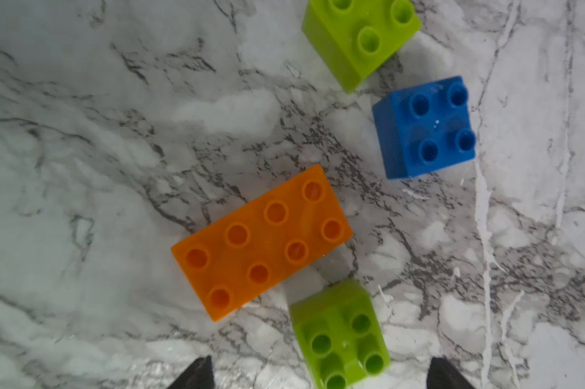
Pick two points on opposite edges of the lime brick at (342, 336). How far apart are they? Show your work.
Actual size ≈ 3.1 cm
Endpoints: (302, 353), (378, 323)
Apparent size = √((378 - 302)² + (353 - 323)²) = 82 px
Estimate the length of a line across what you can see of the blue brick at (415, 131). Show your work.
Actual size ≈ 3.5 cm
Endpoints: (379, 140), (469, 118)
Apparent size = √((469 - 379)² + (140 - 118)²) = 93 px
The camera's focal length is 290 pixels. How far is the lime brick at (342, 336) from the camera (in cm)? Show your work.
Depth = focal length × actual size / apparent size = 290 × 3.1 / 82 = 11.0 cm
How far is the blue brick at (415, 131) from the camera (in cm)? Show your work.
Depth = focal length × actual size / apparent size = 290 × 3.5 / 93 = 10.9 cm
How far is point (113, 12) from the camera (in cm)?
10.0
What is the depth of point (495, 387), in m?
0.15
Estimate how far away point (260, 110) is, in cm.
11.3
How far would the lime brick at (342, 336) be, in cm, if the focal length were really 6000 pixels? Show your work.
Depth = focal length × actual size / apparent size = 6000 × 3.1 / 82 = 226.8 cm
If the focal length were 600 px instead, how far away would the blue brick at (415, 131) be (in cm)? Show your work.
Depth = focal length × actual size / apparent size = 600 × 3.5 / 93 = 22.6 cm
